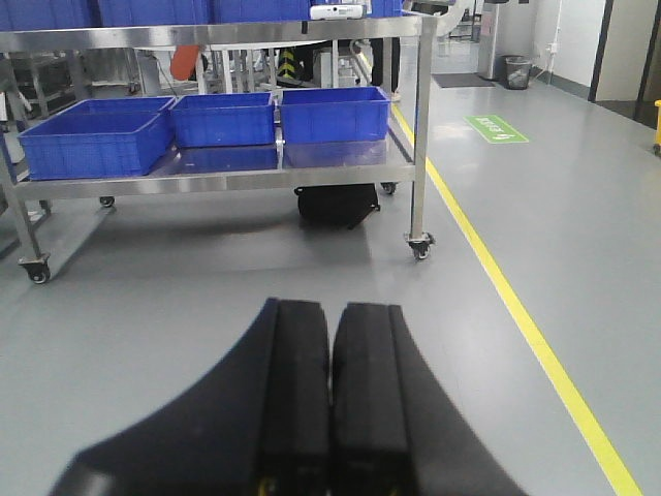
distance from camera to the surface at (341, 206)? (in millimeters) 2151 mm
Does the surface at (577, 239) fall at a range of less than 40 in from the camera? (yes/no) no
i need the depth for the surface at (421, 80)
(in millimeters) 1644 mm
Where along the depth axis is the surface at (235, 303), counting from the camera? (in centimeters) 173.5 cm
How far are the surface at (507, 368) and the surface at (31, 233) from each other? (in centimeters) 165.9 cm
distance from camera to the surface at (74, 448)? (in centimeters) 120.4 cm
